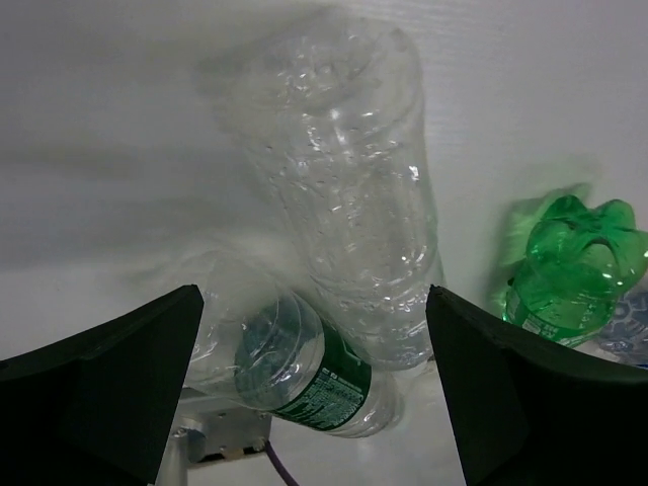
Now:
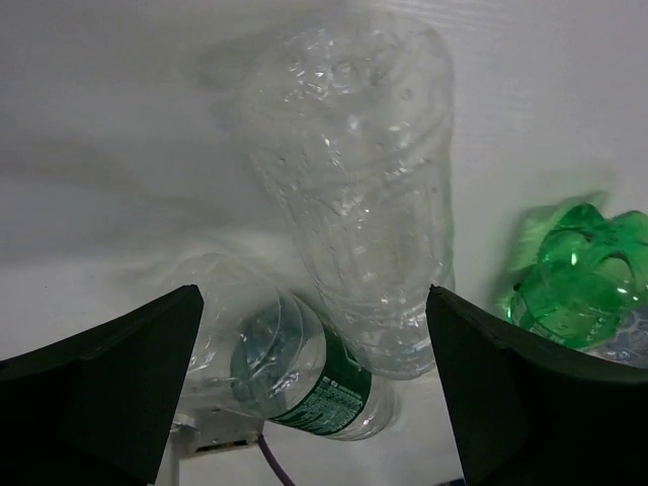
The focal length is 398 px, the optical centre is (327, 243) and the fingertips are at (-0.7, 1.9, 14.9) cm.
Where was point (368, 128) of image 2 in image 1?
[345, 115]
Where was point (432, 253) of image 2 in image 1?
[415, 235]
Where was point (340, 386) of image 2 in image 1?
[340, 378]
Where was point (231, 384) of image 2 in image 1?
[234, 372]
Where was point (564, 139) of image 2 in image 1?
[540, 132]
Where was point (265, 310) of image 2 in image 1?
[266, 307]
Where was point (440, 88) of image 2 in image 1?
[407, 77]
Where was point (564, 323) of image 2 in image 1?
[556, 312]
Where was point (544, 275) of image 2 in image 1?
[534, 267]
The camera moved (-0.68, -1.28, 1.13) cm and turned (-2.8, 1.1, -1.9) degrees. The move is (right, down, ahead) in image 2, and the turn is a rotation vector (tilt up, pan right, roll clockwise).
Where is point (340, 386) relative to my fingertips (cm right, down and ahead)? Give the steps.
In image 1: (340, 378)
Lens distortion: small
Corrected for the turn = (340, 378) rotated by (2.8, -1.1, 1.9) degrees = (328, 357)
Shift in y = 357 − 386 = -29 px
Pixels from centre = 357 − 243 = 114 px
Depth = (focal length × move down − pixels from centre × move ahead) / shift = (398 × (-1.28) − 114 × 1.13) / (-29) = (-509.44 − 128.82) / (-29) = -638.26 / (-29) = 22.0 cm
Right of the camera = (x − centre x) × depth / focal length = (340 − 327) × 22.0 / 398 = 0.7 cm
Down from the camera = (y − centre y) × depth / focal length = (386 − 243) × 22.0 / 398 = 7.9 cm
From the fingertips = (right, down, depth) − fingertips = (0.7, 7.9, 22.0) − (-0.7, 1.9, 14.9) = (1.4, 6.0, 7.1) cm
Is that point where the fingertips would close? no
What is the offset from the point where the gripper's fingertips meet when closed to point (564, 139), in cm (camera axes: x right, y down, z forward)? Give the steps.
In image 1: (540, 132)
Lens distortion: small
Corrected for the turn = (540, 132) rotated by (2.8, -1.1, 1.9) degrees = (537, 119)
Shift in x = 537 − 564 = -27 px
Pixels from centre = 537 − 327 = 210 px
Depth = (focal length × move right − pixels from centre × move ahead) / shift = (398 × (-0.68) − 210 × 1.13) / (-27) = (-270.64 − 237.3) / (-27) = -507.94 / (-27) = 18.8 cm
Right of the camera = (x − centre x) × depth / focal length = (564 − 327) × 18.8 / 398 = 11.2 cm
Down from the camera = (y − centre y) × depth / focal length = (139 − 243) × 18.8 / 398 = -4.9 cm
From the fingertips = (right, down, depth) − fingertips = (11.2, -4.9, 18.8) − (-0.7, 1.9, 14.9) = (11.9, -6.8, 3.9) cm
Is that point where the fingertips would close? no
